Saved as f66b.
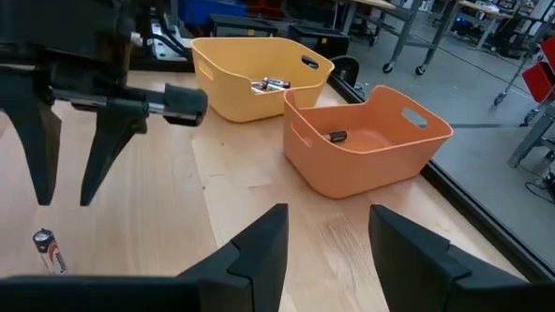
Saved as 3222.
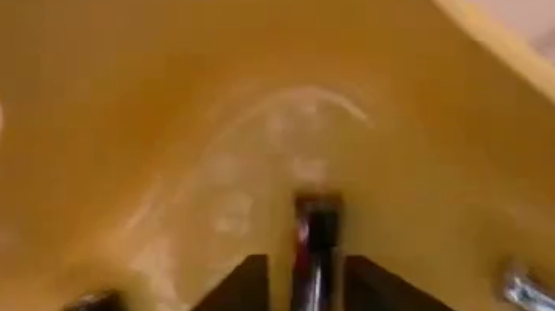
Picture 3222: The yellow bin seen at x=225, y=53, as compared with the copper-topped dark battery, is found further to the left in the image.
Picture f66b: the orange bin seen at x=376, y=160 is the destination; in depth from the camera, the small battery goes farther
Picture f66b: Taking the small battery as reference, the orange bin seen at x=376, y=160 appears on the right side in the photo.
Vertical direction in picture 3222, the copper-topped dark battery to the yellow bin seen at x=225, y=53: up.
